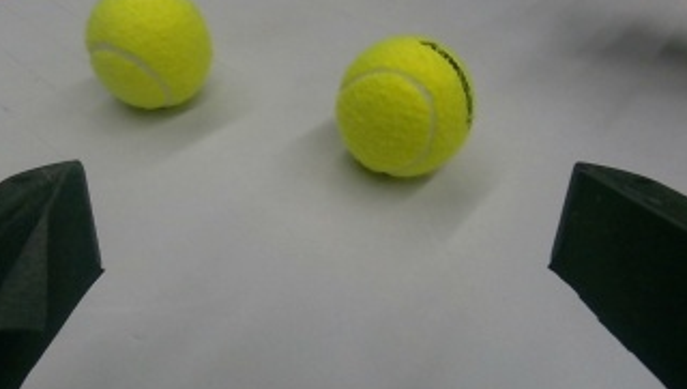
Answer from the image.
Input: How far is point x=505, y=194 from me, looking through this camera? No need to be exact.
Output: 0.24m
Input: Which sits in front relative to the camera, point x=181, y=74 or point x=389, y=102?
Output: Point x=389, y=102
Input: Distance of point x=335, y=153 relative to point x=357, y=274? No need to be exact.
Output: 0.08m
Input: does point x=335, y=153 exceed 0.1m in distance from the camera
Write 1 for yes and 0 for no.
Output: 1
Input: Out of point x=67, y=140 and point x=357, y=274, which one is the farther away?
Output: Point x=67, y=140
